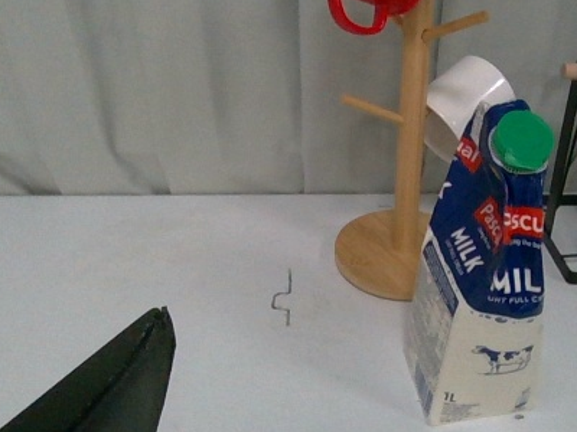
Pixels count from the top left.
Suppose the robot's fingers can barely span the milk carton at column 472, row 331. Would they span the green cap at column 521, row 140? yes
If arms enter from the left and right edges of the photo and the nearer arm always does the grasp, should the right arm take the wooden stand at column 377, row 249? yes
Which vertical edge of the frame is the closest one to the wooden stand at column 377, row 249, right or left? right
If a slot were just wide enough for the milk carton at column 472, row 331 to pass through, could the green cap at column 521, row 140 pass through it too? yes
